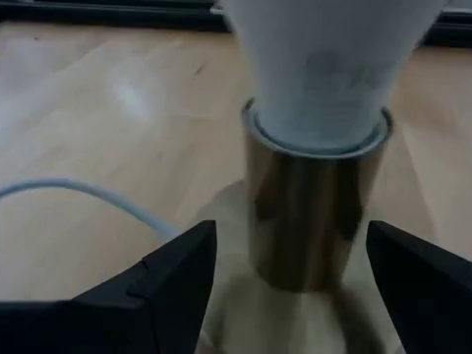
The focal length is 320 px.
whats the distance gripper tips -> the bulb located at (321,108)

about 50 mm

